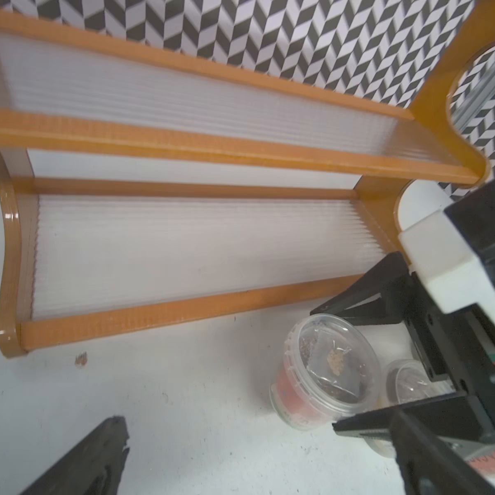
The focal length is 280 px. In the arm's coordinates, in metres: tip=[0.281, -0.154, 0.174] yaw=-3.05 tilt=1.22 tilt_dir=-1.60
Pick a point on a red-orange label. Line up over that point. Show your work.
Red-orange label: pixel (291, 395)
Spot straight below the gripper: (179, 480)
Error right in the image ~ 0.063 m
Error up in the image ~ 0.041 m
Image right, in the arm's axes = (cos(yaw), sin(yaw)) = (cos(-3.05), sin(-3.05)) = (-0.996, -0.091)
Image up, in the arm's axes = (-sin(yaw), cos(yaw)) = (0.091, -0.996)
Move = error right * image right + error up * image up = 0.063 * (-0.996, -0.091) + 0.041 * (0.091, -0.996) = (-0.059, -0.047) m
New position = tip + move = (0.281, -0.154) + (-0.059, -0.047) = (0.222, -0.201) m
Length of the move = sqrt((-0.059)**2 + (-0.047)**2) = 0.075 m
Lined up to begin with (within 0.02 m)? 0.075 >= 0.02, so no
